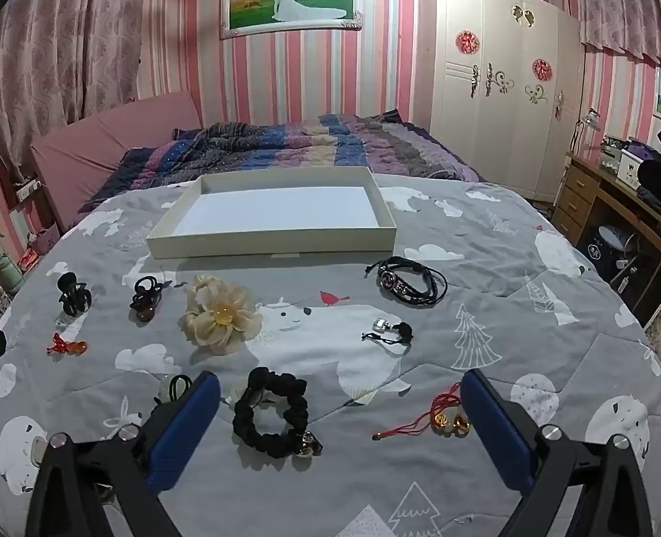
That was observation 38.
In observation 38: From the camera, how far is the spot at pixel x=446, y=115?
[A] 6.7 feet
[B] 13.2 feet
A
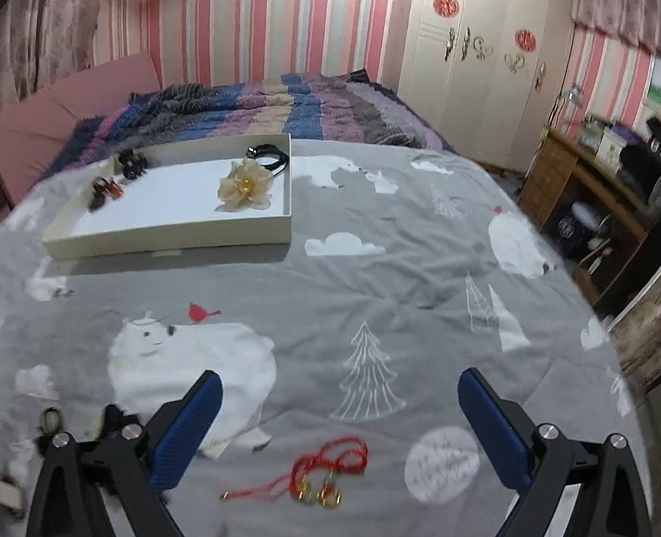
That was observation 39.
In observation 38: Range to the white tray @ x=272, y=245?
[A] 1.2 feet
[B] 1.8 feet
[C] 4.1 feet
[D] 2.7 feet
A
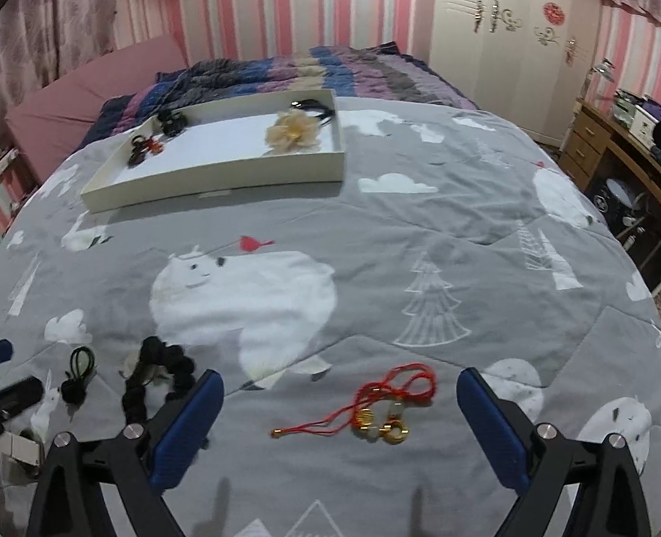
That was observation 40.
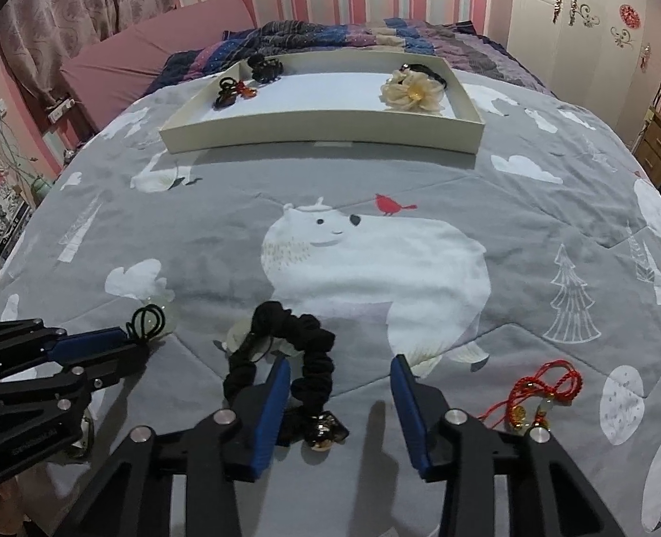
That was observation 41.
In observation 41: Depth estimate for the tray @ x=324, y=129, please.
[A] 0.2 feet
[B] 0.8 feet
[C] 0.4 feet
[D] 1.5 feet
B
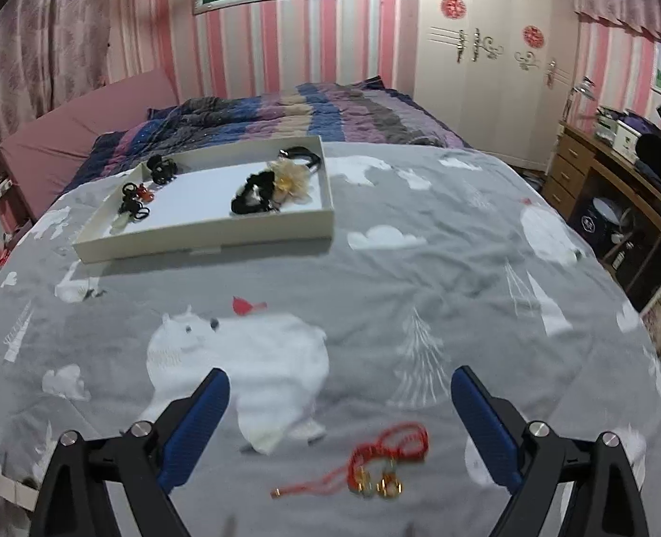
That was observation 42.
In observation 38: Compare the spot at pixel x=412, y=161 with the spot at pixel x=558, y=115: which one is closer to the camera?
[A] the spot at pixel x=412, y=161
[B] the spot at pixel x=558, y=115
A
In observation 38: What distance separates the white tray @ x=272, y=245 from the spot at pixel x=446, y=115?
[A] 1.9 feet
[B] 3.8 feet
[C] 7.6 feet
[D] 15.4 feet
C
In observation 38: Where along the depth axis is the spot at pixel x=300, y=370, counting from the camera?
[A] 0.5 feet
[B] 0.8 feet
B
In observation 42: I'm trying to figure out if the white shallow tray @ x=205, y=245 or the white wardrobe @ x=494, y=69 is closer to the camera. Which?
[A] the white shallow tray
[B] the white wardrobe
A
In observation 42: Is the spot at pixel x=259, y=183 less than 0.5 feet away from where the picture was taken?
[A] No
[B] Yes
A
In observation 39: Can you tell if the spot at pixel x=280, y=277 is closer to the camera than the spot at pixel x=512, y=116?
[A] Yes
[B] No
A
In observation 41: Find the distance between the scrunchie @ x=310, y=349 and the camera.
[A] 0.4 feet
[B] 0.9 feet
A
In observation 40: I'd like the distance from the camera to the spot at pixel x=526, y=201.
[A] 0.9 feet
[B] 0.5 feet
A
